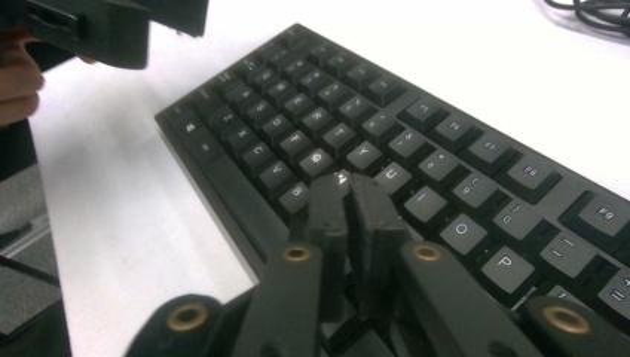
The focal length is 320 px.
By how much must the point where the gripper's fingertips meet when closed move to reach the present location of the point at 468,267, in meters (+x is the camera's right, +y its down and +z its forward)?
(0.049, 0.026, 0.007)

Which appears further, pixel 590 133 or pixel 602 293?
pixel 590 133

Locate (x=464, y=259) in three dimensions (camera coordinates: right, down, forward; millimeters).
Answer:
(56, 30, 120)

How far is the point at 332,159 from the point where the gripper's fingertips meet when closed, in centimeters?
5.0

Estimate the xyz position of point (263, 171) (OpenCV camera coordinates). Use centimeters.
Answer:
(-2.6, -0.3, 16.6)

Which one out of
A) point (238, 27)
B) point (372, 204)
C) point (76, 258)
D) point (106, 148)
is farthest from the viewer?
point (238, 27)

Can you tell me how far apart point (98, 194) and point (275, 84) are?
13.5 centimetres

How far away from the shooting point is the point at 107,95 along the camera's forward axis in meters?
0.275

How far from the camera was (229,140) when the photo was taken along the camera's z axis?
18.5 centimetres

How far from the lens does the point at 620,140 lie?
0.158m

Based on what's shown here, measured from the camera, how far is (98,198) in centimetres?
20.7

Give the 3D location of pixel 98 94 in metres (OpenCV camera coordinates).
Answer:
(-0.188, -0.073, 0.279)

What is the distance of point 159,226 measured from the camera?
7.23 inches

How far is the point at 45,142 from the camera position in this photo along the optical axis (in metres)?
0.254

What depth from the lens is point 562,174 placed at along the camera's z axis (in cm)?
13.2

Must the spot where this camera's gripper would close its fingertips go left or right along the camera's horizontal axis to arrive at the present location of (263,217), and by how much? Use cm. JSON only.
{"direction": "left", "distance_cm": 3.3}

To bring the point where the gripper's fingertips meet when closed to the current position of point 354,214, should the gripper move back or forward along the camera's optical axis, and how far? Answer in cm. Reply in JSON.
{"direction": "back", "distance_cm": 3.0}

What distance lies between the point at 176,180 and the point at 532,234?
0.615 ft

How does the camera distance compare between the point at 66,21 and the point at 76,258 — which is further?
the point at 76,258

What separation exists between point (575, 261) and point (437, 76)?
0.138m

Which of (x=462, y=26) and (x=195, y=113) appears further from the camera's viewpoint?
(x=462, y=26)

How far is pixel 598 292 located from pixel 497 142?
6.7 cm

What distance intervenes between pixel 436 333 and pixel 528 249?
9.1 cm

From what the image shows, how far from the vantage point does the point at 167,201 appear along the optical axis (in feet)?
0.634

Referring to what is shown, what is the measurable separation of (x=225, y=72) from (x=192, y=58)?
0.078 m

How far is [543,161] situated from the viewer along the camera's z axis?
0.440 ft

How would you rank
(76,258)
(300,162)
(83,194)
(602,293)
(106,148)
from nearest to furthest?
1. (602,293)
2. (300,162)
3. (76,258)
4. (83,194)
5. (106,148)
